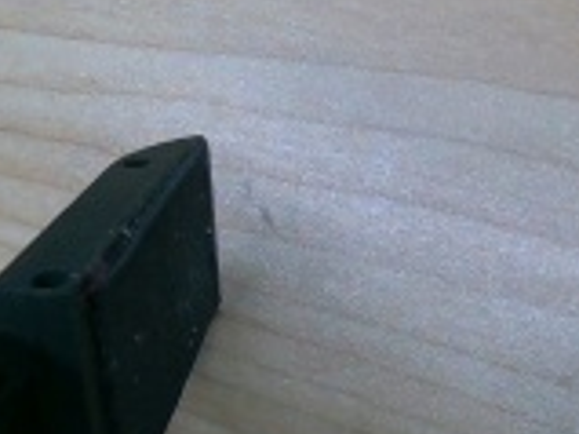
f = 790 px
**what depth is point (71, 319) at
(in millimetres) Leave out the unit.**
66

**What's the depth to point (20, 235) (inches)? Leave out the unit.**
4.6

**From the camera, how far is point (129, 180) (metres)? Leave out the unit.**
0.084

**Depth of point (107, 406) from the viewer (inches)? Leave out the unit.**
2.8

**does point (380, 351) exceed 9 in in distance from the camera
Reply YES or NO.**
NO

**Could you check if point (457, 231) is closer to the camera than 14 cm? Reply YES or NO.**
YES

